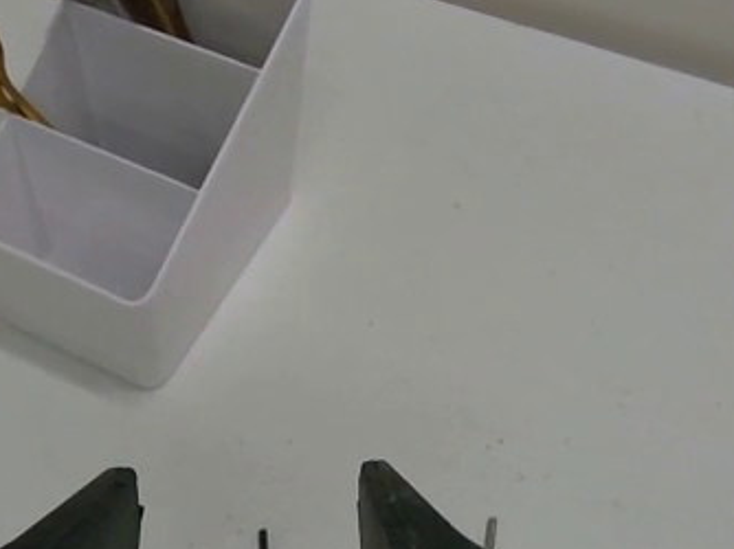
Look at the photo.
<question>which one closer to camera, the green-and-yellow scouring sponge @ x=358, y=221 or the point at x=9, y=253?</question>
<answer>This image doesn't seem to have a green-and-yellow scouring sponge in it.</answer>
<question>white three-compartment container visible?</question>
<answer>Yes</answer>
